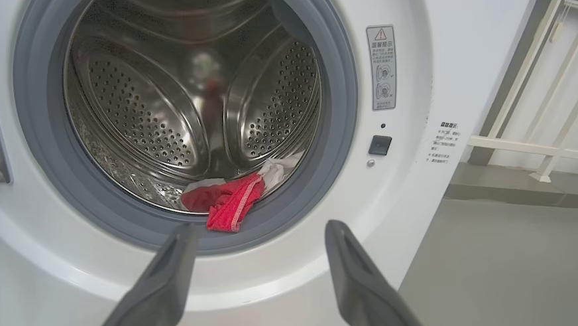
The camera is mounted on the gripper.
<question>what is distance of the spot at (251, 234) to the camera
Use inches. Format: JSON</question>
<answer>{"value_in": 15.8}</answer>
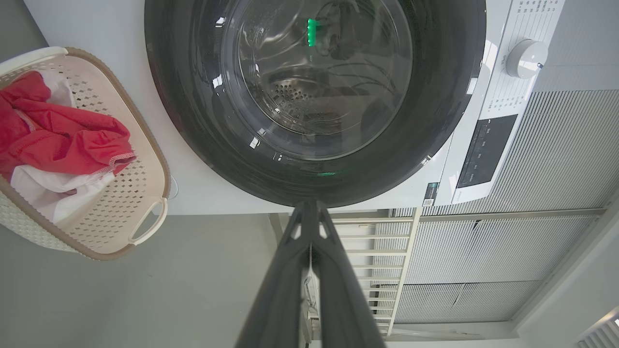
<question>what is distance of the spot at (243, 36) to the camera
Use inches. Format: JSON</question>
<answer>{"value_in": 15.1}</answer>
